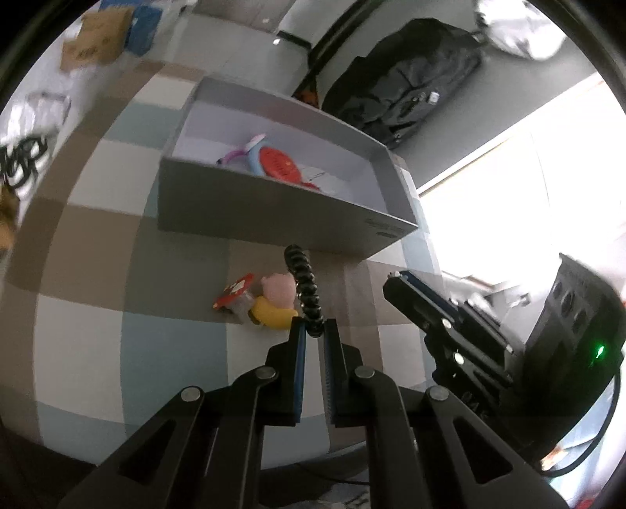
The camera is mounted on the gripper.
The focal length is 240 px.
<question>Tell me if point 502,362 is beyond 30 cm from the camera.</question>
<answer>no</answer>
<question>What is the depth value of point 358,242? Answer in centimeters.</question>
<answer>19 cm</answer>
<question>Quick one: depth of point 192,234? Answer in centimeters.</question>
<answer>14 cm</answer>
<question>depth from camera for point 440,121
Answer in centimeters.</question>
<answer>41 cm</answer>
<question>Roughly how far is point 254,338 from point 502,362 in the actual scene? Answer in centimeters.</question>
<answer>17 cm</answer>
<question>What's the depth of point 194,229 in this frame? Answer in centimeters.</question>
<answer>14 cm</answer>
<question>What's the z-distance of point 235,112 from the camera? Answer in centimeters.</question>
<answer>15 cm</answer>
